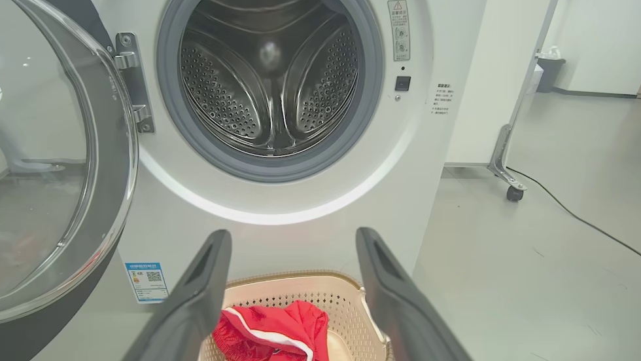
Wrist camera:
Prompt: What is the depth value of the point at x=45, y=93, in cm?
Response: 25.4 centimeters

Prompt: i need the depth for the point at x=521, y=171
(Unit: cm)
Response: 136.0 centimeters

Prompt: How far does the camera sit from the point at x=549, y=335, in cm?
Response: 66.3 centimeters

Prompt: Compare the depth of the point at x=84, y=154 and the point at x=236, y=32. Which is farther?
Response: the point at x=236, y=32

